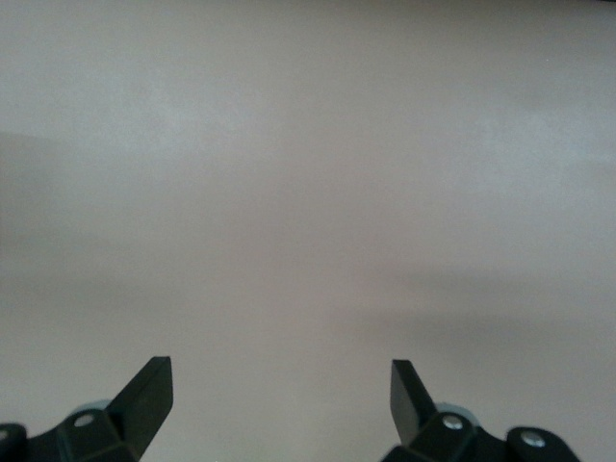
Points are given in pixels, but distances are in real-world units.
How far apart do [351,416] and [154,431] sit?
544mm

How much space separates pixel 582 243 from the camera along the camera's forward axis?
1.856 feet

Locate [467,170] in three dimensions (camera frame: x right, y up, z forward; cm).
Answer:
(23.4, 9.2, 55.3)

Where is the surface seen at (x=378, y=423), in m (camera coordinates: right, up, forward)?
(0.112, -0.315, 0.609)

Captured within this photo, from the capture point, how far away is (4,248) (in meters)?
0.577

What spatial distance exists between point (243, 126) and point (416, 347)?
435mm

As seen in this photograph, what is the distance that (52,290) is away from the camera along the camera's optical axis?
23.05 inches

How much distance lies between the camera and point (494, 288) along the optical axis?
1.891 ft

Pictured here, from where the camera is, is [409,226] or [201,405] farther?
[201,405]

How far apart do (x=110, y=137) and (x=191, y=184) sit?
0.455ft

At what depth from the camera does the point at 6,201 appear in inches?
22.34

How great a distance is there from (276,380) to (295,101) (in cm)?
43.6

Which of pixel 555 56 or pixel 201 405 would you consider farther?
pixel 201 405

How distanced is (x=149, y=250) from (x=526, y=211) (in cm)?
57.9

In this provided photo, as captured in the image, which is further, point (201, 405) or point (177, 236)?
point (201, 405)

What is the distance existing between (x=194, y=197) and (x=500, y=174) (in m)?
0.459

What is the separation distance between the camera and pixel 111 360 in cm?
60.0

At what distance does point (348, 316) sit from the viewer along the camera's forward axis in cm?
58.5

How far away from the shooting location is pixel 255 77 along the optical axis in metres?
0.539

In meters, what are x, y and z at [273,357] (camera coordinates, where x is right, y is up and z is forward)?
(-0.059, -0.200, 0.596)

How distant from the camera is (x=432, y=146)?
1.803 ft
